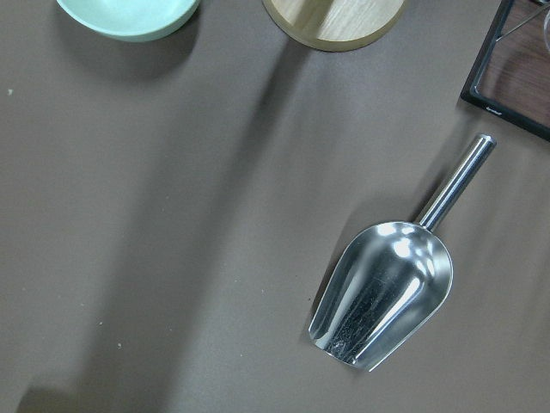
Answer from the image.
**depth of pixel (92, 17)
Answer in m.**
around 0.341 m

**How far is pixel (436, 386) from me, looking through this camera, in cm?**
around 38.5 cm

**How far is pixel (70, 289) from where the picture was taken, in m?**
around 0.368 m

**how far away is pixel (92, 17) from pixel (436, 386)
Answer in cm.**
around 46.3 cm

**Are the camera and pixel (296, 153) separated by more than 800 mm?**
no

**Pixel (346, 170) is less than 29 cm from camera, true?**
no

